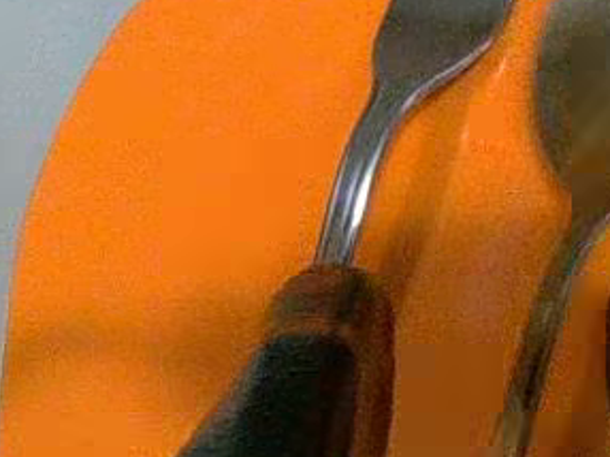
- how far pixel x=94, y=255 from pixel x=493, y=193
a: 9 centimeters
b: 15 centimeters
c: 6 centimeters
- a
- What's the range from the camera to pixel x=446, y=280?
a: 6 centimeters
b: 1 centimeter
c: 12 centimeters
d: 3 centimeters
- c
- Find the real distance, not the image one, between pixel x=446, y=280 and pixel x=444, y=212.
- 1 centimeter
- Q: distance between pixel x=47, y=295 and pixel x=220, y=167?
a: 9 centimeters
b: 5 centimeters
c: 15 centimeters
- b
- depth of pixel x=47, y=295
a: 11 centimeters
b: 19 centimeters
c: 32 centimeters
- b
- Camera-to-pixel x=493, y=193 range?
a: 12 centimeters
b: 8 centimeters
- a
- In this picture, how far from the camera is pixel x=444, y=212?
a: 8 centimeters
b: 19 centimeters
c: 28 centimeters
d: 13 centimeters
- d
